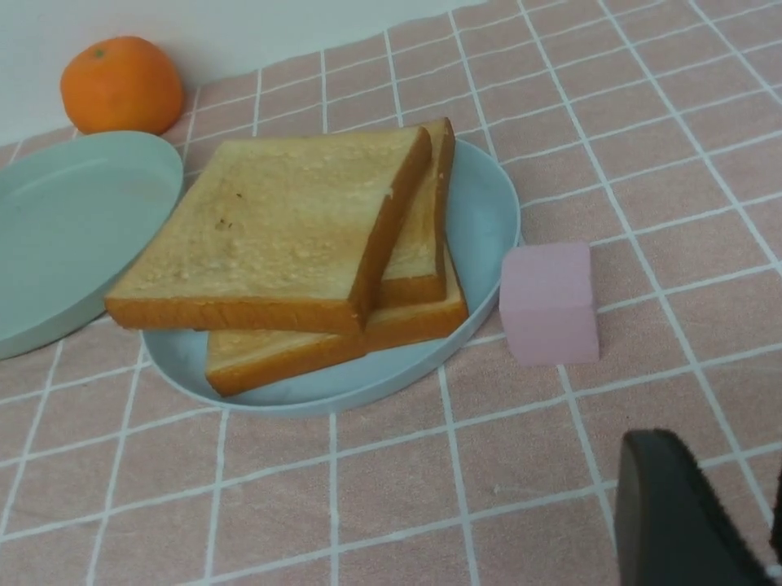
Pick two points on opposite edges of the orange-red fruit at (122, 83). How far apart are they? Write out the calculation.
Actual size ≈ 6.3 cm
Edges: (122, 129), (123, 36)
Apparent size = sqrt((123 - 122)^2 + (129 - 36)^2) = 93 px
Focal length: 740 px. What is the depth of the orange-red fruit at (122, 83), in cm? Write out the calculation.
Distance = focal length * actual size / apparent size = 740 * 6.3 / 93 = 50.1 cm
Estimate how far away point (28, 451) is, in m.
0.336
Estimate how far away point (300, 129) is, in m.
0.477
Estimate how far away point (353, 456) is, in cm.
28.9
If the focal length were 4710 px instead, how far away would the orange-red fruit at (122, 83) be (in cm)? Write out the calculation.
Distance = focal length * actual size / apparent size = 4710 * 6.3 / 93 = 319.1 cm
